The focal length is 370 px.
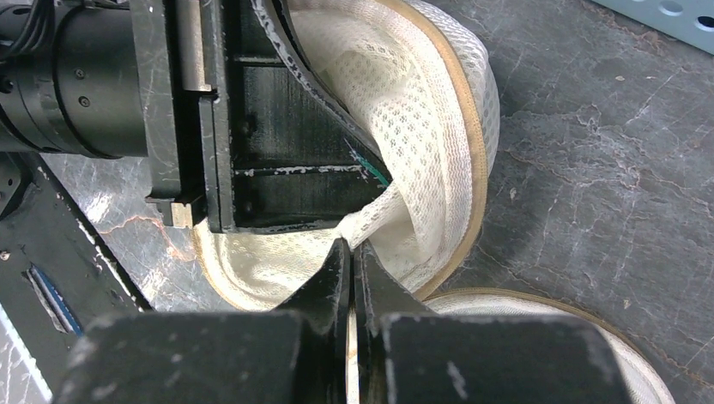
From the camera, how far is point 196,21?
11.6 centimetres

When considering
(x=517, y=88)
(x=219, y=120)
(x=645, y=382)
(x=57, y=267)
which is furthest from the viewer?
(x=57, y=267)

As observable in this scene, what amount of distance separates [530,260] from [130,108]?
18.9 cm

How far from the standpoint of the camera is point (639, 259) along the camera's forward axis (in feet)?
0.57

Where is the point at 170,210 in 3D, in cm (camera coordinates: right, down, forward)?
(-6.2, 0.3, 12.3)

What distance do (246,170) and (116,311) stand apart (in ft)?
0.75

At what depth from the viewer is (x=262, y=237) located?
177 mm

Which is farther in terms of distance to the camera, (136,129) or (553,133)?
(553,133)

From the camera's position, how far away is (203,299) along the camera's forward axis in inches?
10.16

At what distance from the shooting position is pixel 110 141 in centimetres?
13.7

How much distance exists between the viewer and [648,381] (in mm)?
161

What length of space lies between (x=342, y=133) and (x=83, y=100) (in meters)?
0.09

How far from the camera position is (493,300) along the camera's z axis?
18.8cm

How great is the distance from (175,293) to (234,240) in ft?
0.41

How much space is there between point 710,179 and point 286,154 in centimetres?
18.9

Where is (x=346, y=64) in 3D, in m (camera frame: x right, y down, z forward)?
(-0.004, -0.056, 0.152)

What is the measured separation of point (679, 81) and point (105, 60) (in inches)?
9.48

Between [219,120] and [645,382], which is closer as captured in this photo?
[219,120]

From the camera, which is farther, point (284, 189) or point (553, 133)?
point (553, 133)

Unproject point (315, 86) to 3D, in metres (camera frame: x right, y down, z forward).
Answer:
(-0.015, -0.041, 0.131)

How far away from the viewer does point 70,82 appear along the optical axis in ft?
0.41

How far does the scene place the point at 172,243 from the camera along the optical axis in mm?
270

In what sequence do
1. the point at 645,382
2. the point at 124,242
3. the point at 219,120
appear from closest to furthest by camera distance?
the point at 219,120
the point at 645,382
the point at 124,242
